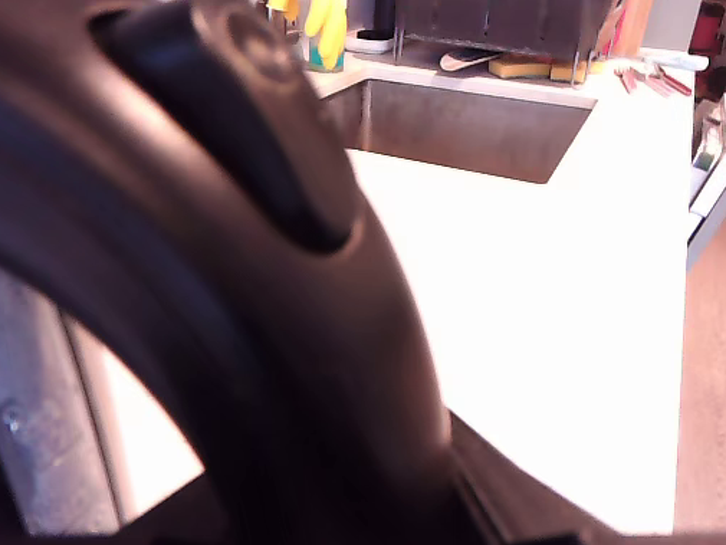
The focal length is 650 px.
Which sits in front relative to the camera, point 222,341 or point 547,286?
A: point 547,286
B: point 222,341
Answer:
B
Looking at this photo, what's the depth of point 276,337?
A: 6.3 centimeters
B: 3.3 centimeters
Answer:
A
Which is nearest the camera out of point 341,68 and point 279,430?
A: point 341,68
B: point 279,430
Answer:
B
